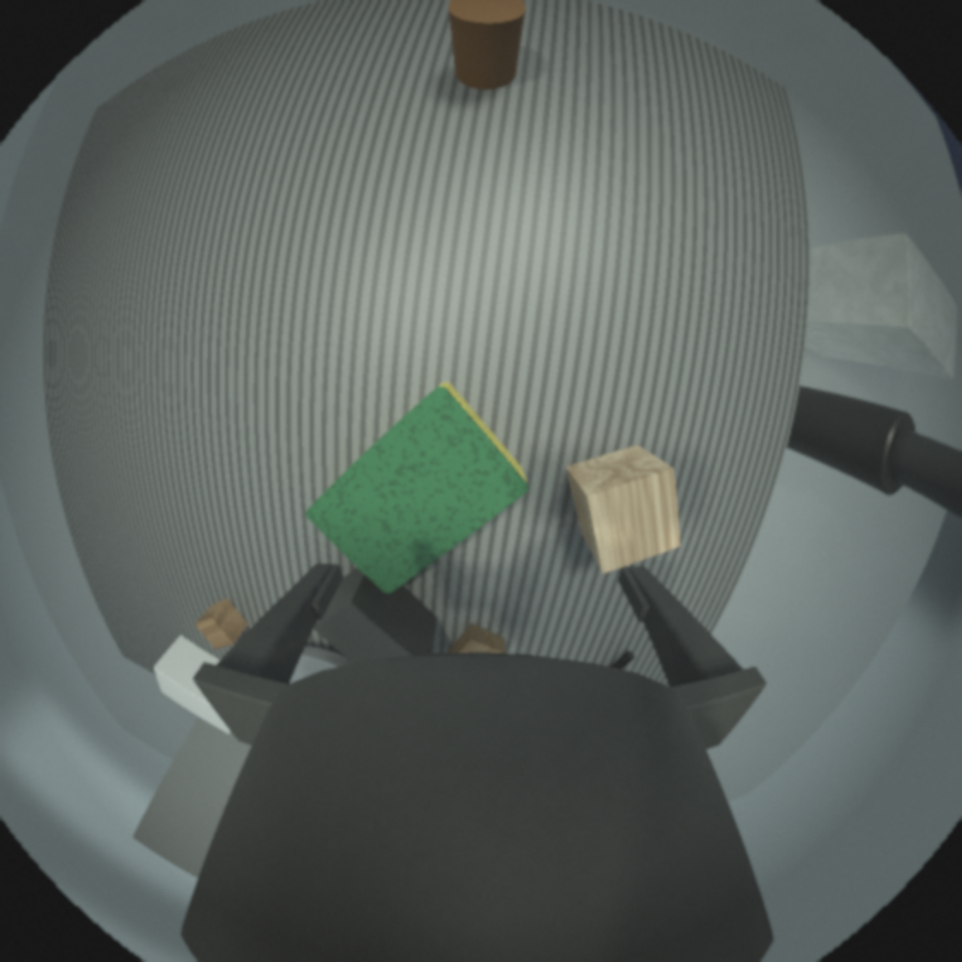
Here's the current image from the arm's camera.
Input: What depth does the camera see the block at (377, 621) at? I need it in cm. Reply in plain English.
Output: It's about 19.3 cm away.
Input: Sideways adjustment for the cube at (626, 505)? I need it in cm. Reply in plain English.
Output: Probably 7.2 cm right.
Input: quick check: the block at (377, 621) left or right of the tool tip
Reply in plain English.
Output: The block at (377, 621)? left.
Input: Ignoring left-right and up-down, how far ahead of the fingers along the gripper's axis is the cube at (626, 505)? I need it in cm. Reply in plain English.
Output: The cube at (626, 505): 6.5 cm.
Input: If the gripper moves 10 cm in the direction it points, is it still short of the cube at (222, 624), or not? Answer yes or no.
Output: no
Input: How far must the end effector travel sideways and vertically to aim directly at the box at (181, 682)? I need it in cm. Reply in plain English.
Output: Move the gripper 29.4 cm left and 20.2 cm down.
